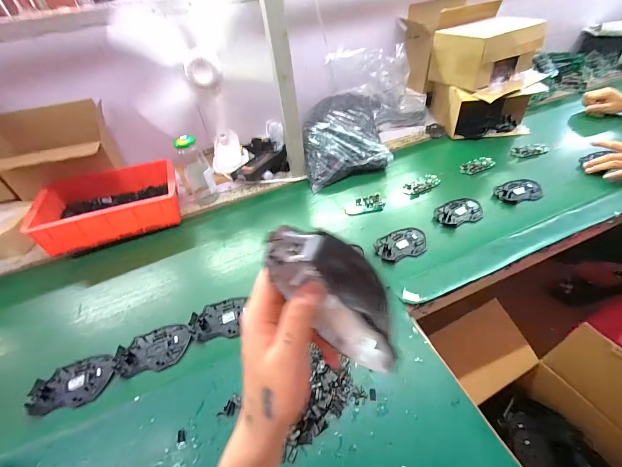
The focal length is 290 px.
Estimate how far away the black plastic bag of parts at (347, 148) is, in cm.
81.5
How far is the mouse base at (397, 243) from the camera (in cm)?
59.5
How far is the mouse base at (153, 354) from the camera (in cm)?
48.0
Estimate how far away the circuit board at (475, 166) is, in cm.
76.5
